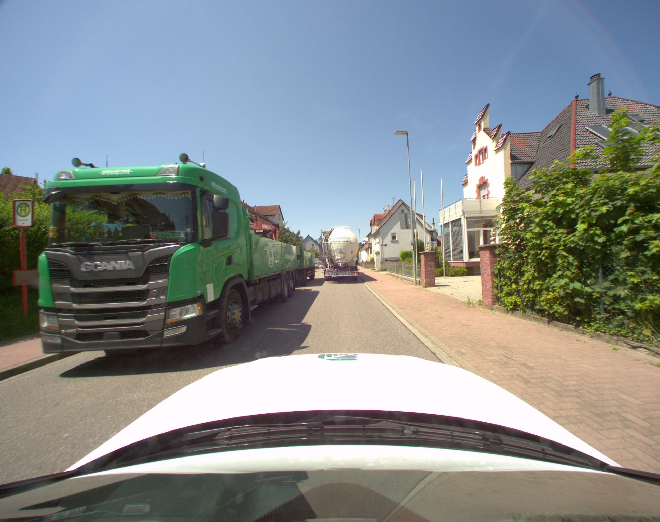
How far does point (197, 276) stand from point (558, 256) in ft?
20.7

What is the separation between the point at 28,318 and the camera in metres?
5.57

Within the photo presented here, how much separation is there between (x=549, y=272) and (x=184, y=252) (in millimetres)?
6780

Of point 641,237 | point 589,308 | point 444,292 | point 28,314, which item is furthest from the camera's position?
point 444,292

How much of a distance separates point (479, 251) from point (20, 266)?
468 inches

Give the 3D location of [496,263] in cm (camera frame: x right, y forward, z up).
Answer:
(427, 653, -12)

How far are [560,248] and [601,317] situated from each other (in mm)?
1301

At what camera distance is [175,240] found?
427 cm

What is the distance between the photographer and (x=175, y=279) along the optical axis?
406cm

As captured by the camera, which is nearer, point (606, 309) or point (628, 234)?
point (628, 234)

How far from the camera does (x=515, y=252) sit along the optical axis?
6.04m

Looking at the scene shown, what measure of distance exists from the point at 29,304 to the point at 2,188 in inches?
1625

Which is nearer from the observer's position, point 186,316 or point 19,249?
point 186,316

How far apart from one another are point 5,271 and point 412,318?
32.0 feet

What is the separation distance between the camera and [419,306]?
304 inches

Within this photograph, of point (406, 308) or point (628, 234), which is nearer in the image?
point (628, 234)

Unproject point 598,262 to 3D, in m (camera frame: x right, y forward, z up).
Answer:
(4.40, 4.11, -0.05)

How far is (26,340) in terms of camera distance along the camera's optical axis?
507cm

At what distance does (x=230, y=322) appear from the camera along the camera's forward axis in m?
4.63

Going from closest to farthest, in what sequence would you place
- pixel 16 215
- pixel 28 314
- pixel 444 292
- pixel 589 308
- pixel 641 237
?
1. pixel 641 237
2. pixel 589 308
3. pixel 28 314
4. pixel 16 215
5. pixel 444 292

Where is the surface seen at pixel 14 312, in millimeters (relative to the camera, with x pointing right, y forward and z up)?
(-7020, 5420, -1154)

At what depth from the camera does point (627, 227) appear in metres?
3.78

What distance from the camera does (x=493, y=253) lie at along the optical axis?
657 centimetres
